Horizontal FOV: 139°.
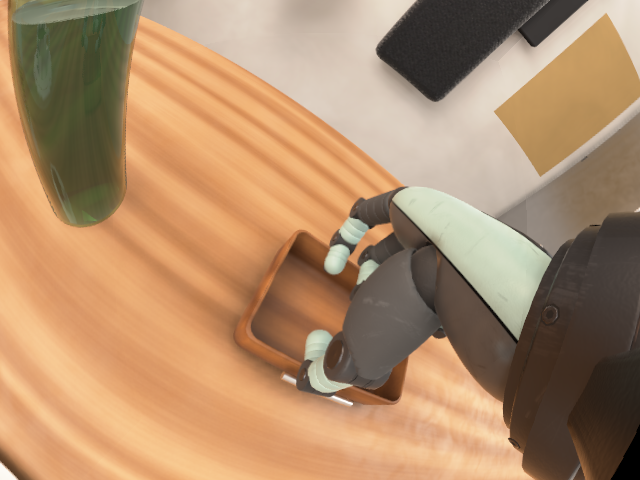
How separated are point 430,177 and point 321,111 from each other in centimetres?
56.7

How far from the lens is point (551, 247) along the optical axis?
2.396 ft

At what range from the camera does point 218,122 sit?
277 mm

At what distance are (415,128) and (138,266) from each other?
1.07 meters

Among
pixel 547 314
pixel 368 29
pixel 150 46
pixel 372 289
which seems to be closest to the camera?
pixel 547 314

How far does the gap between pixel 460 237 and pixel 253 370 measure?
0.568ft

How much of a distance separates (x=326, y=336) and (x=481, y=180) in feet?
3.88

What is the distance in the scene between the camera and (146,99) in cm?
23.4

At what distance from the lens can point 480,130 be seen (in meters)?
0.87

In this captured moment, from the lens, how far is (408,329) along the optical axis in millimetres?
73

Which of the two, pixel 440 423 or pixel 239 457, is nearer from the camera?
pixel 239 457

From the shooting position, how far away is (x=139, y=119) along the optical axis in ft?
0.71

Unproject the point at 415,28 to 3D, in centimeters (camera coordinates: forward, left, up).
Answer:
(60.8, -30.2, 66.9)

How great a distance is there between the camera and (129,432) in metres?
0.11

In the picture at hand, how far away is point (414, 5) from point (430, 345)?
0.93 meters

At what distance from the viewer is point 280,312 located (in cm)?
20.7

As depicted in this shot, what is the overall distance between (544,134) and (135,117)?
4.194 feet

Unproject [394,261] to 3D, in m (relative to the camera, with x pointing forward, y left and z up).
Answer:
(0.080, -0.023, -0.007)

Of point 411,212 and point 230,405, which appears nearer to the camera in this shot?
point 411,212

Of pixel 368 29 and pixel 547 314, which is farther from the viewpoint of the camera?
pixel 368 29

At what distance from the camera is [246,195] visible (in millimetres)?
251

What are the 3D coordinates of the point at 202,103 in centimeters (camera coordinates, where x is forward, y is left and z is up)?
(27.8, 14.7, 17.1)

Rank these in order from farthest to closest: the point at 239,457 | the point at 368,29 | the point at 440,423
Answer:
1. the point at 368,29
2. the point at 440,423
3. the point at 239,457
